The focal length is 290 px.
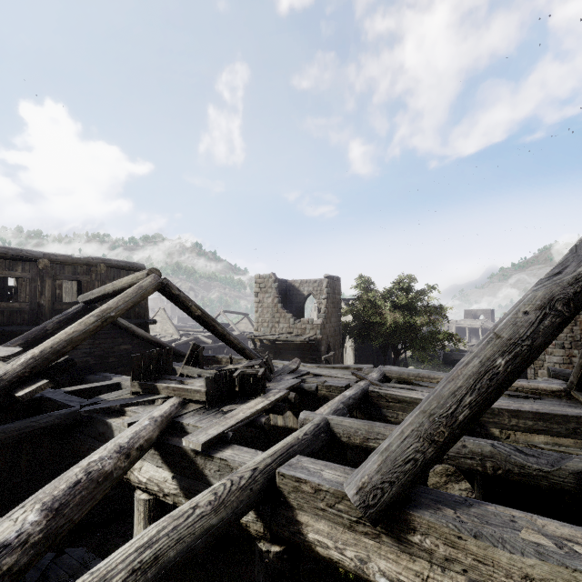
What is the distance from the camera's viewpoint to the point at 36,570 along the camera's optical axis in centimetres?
799

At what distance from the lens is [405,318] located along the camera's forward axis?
26109 mm

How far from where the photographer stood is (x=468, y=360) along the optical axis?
2.98 meters

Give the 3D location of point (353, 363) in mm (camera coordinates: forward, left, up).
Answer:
(35594, -7619, -8843)

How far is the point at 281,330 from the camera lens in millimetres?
23859

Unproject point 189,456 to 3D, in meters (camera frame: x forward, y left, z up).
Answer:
(4.18, 1.46, -2.39)

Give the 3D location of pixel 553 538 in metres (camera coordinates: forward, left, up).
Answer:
(2.34, -2.11, -1.99)

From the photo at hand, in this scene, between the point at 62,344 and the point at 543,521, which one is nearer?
the point at 543,521

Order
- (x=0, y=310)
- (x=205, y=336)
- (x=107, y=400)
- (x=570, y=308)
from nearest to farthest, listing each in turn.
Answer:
(x=570, y=308)
(x=107, y=400)
(x=0, y=310)
(x=205, y=336)

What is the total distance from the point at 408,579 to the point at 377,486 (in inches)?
31.2

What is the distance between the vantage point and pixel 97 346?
10742 mm

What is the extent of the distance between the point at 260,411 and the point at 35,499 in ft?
10.6

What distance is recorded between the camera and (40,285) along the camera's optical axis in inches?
453

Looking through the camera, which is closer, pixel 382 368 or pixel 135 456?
pixel 135 456

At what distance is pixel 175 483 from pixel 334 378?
526 centimetres

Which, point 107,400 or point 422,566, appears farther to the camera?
point 107,400

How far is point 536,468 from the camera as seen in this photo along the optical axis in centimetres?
349

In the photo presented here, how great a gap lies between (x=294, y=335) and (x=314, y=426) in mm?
17862

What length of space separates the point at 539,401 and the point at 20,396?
10158 millimetres

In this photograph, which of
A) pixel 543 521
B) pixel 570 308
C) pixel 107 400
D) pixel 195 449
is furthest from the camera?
pixel 107 400

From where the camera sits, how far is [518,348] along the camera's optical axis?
112 inches

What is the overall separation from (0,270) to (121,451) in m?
11.4

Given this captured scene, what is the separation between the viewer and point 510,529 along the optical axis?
2.45 meters
